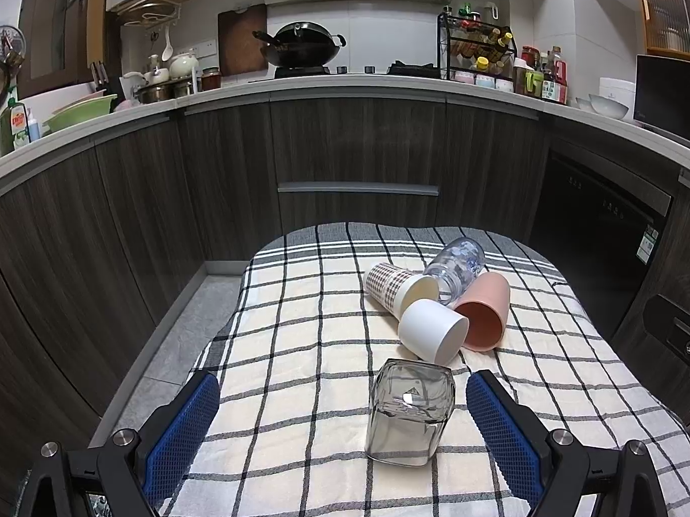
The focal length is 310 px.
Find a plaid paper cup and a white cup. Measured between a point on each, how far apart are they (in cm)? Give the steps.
Plaid paper cup: at (395, 286), depth ≈ 38.4 cm
White cup: at (434, 332), depth ≈ 31.3 cm
Gap across the image ≈ 5.7 cm
Depth gap = 38.4 − 31.3 = 7.1 cm
Straight-line distance = √(gap across the image² + depth gap²) = √(5.7² + 7.1²) = 9.1 cm
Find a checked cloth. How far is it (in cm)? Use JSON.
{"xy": [280, 506], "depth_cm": 21.2}
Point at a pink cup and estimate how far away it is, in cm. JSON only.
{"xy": [484, 302], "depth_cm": 32.8}
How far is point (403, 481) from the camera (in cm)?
23.2
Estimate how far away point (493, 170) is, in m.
0.954
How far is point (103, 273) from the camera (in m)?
0.671
